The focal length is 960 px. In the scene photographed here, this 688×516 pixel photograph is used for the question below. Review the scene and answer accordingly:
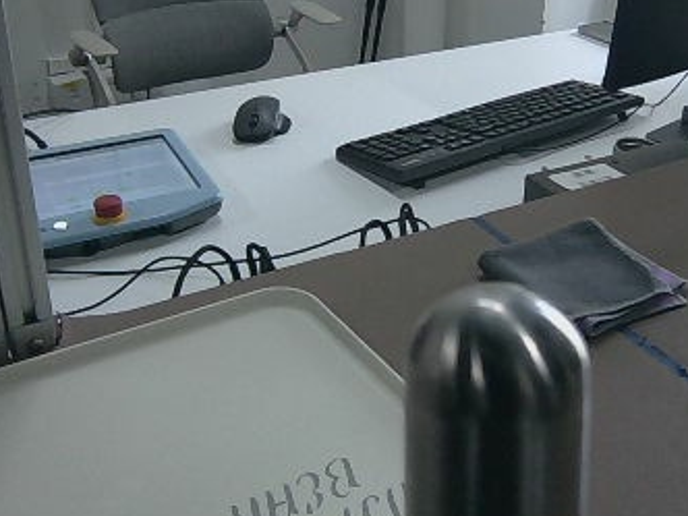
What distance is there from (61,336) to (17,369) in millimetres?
51

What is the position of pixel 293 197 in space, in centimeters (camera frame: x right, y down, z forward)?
(-6.0, -7.2, 114.6)

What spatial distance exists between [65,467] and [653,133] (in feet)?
3.119

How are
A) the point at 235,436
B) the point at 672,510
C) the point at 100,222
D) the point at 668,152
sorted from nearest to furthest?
the point at 672,510 → the point at 235,436 → the point at 100,222 → the point at 668,152

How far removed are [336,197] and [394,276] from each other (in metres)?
0.378

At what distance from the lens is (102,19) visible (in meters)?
2.273

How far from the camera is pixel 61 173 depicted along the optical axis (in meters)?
1.145

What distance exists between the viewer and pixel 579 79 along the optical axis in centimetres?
151.2

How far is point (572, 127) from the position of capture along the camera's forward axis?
4.272 ft

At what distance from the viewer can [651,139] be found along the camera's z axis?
1.266 meters

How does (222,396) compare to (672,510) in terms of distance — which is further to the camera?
(222,396)

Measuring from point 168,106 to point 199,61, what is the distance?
99.7 centimetres

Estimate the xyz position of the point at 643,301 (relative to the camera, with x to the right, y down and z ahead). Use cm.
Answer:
(22.7, 3.3, 72.1)

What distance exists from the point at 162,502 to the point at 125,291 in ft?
1.415

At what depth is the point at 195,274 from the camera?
90.4 centimetres

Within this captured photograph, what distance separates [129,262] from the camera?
1009mm

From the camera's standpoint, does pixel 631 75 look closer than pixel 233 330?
No

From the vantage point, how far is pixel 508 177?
1.193 m

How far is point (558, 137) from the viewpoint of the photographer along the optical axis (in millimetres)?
1294

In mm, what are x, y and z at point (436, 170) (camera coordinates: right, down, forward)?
(114, -108, 1183)

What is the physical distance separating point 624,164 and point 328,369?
0.536m

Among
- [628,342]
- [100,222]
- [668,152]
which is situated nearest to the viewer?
[628,342]

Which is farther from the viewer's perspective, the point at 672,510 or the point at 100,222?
the point at 100,222
